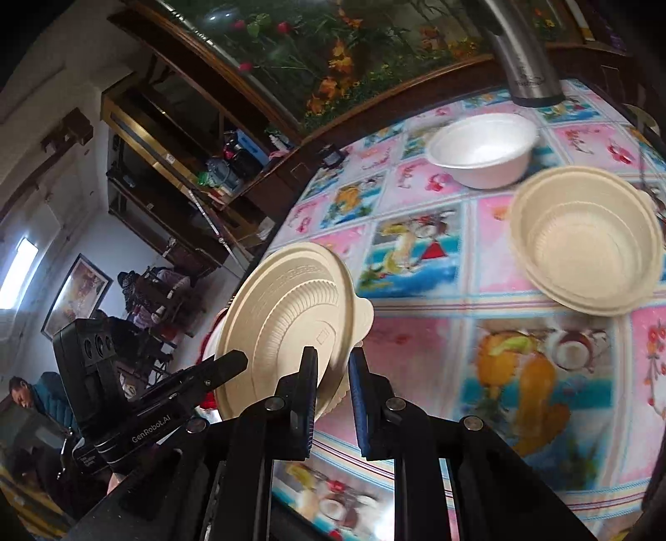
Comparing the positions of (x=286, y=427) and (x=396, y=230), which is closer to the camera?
(x=286, y=427)

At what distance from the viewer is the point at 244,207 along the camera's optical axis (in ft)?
7.143

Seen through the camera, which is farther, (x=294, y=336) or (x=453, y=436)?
(x=294, y=336)

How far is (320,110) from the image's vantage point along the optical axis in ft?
4.049

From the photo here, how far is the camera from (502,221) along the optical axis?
0.214 meters

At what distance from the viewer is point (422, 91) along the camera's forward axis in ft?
2.907

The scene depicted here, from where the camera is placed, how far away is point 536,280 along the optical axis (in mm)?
125

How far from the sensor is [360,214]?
1.310ft

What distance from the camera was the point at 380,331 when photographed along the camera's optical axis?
24.5 centimetres

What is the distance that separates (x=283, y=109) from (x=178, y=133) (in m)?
1.203

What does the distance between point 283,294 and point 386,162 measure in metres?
0.383

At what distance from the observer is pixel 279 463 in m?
0.213

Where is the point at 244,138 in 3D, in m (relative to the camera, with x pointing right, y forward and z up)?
(-0.594, 1.514, 1.049)

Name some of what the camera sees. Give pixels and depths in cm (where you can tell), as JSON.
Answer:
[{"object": "beige bowl", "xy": [583, 246]}, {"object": "white bowl", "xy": [483, 150], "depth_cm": 27.1}]

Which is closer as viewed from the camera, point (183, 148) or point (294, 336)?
point (294, 336)

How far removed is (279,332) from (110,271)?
515.1cm

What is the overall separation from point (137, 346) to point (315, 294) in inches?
145.34

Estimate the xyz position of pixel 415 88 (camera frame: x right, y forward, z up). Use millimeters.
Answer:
(409, 888, 942)
